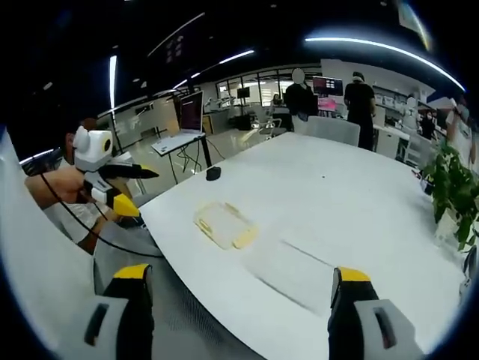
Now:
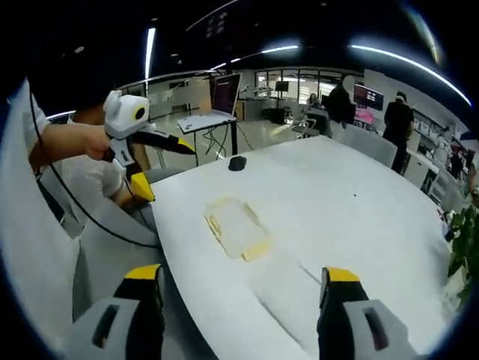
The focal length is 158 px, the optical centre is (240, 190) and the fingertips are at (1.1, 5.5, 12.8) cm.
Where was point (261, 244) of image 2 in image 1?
[246, 232]
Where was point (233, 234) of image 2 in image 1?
[223, 230]
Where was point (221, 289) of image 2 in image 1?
[221, 275]
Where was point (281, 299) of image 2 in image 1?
[275, 271]
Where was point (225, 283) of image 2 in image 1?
[224, 269]
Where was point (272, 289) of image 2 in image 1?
[265, 265]
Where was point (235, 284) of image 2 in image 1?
[232, 268]
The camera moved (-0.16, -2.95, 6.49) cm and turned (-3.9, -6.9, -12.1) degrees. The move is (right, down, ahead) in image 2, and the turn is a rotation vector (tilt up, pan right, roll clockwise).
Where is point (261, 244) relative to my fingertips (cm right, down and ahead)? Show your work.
Match in image 1: (246, 232)
Lens distortion: small
Corrected for the turn = (246, 232) rotated by (3.9, 6.9, 12.1) degrees = (257, 223)
Disparity in y = 223 − 244 = -21 px
Pixels from centre = 223 − 190 = 33 px
Depth = (focal length × move down − pixels from centre × move ahead) / disparity = (158 × (-2.95) − 33 × 6.49) / (-21) = (-466.1 − 214.17) / (-21) = -680.27 / (-21) = 32.4 cm
Right of the camera ≈ 4.6 cm
Down from the camera ≈ 11.5 cm
Offset = (right, down, depth) − fingertips = (4.6, 11.5, 32.4) − (1.1, 5.5, 12.8) = (3.5, 6.0, 19.6) cm
Between the fingers? no
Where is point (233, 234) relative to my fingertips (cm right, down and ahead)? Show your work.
Match in image 1: (223, 230)
Lens distortion: small
Corrected for the turn = (223, 230) rotated by (3.9, 6.9, 12.1) degrees = (235, 216)
Disparity in y = 216 − 234 = -18 px
Pixels from centre = 216 − 190 = 26 px
Depth = (focal length × move down − pixels from centre × move ahead) / disparity = (158 × (-2.95) − 26 × 6.49) / (-18) = (-466.1 − 168.74) / (-18) = -634.84 / (-18) = 35.3 cm
Right of the camera ≈ -1.5 cm
Down from the camera ≈ 10.1 cm
Offset = (right, down, depth) − fingertips = (-1.5, 10.1, 35.3) − (1.1, 5.5, 12.8) = (-2.6, 4.6, 22.5) cm
Between the fingers? no
